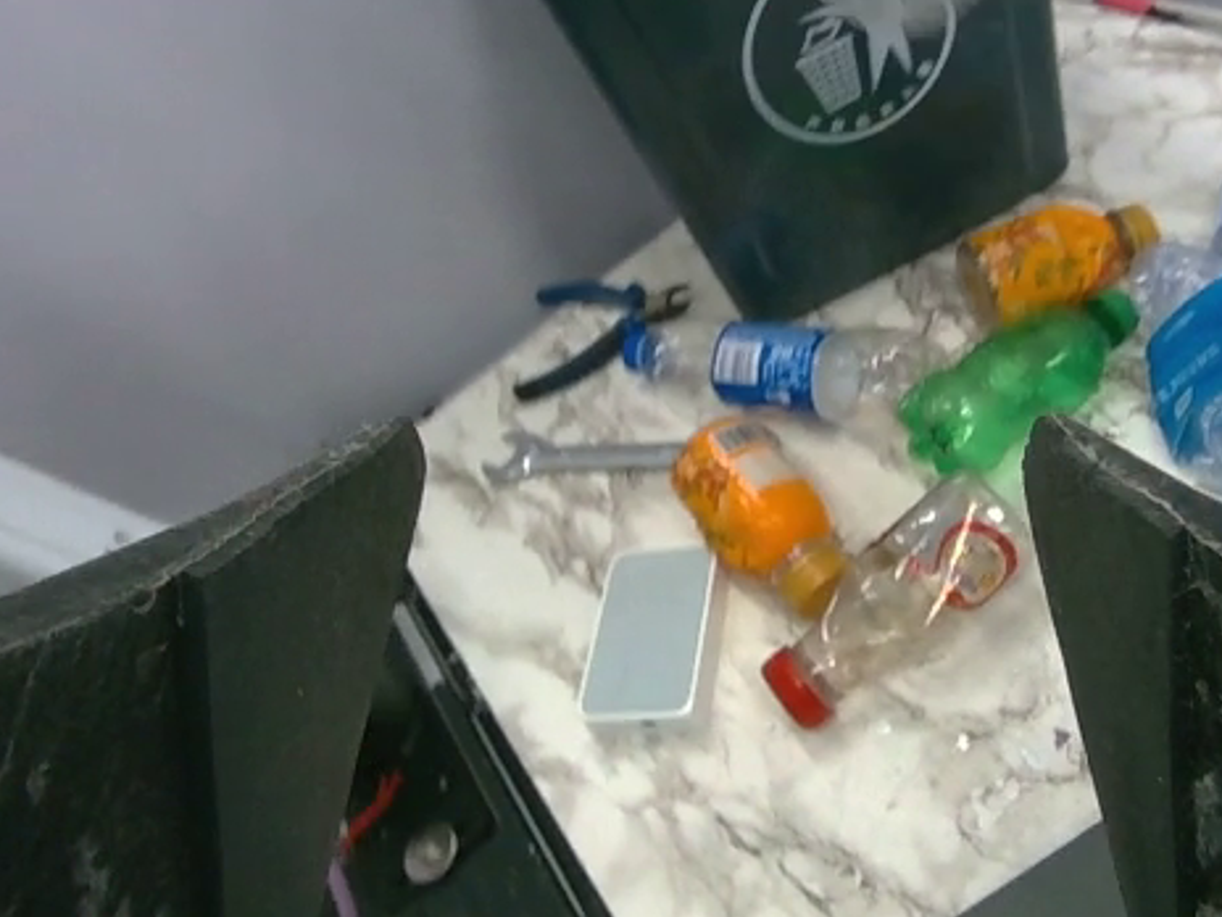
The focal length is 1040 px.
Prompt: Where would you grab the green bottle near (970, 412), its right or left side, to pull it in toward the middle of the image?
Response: left

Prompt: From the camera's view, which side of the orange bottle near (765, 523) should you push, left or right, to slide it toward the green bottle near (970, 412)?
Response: left

